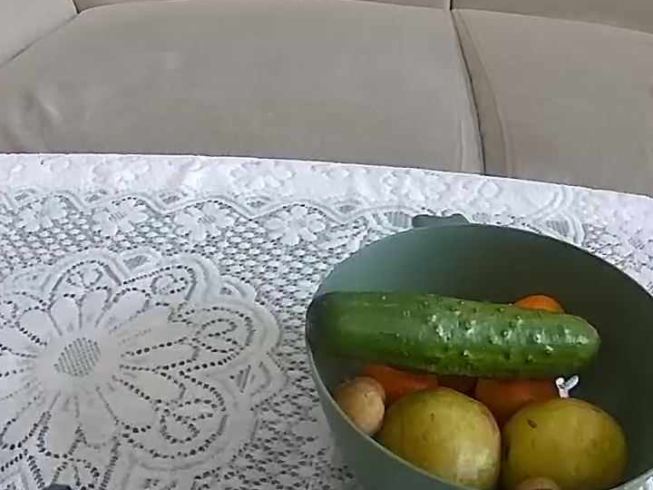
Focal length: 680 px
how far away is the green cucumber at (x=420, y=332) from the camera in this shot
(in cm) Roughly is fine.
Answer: 31 centimetres
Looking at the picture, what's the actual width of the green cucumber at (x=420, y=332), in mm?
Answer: 37 millimetres
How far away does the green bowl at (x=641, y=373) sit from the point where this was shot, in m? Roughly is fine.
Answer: 0.34 metres
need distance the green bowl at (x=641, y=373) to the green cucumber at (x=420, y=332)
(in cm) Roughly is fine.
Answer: 14 centimetres
